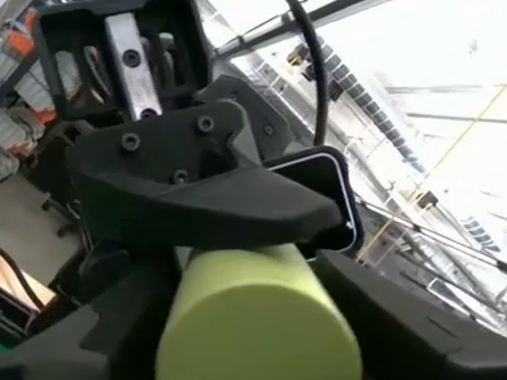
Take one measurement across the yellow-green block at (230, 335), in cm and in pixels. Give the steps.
True size: about 2.9 cm
Endpoints: (162, 335), (354, 335)
Size in the image = 354 - 162 = 192 px
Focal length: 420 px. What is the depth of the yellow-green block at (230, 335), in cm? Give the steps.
Depth = focal length * true size / size in the image = 420 * 2.9 / 192 = 6.3 cm
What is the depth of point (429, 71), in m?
3.377
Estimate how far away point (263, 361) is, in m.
0.062
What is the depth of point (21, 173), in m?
3.477
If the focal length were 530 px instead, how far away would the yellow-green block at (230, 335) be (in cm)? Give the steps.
Depth = focal length * true size / size in the image = 530 * 2.9 / 192 = 8.0 cm
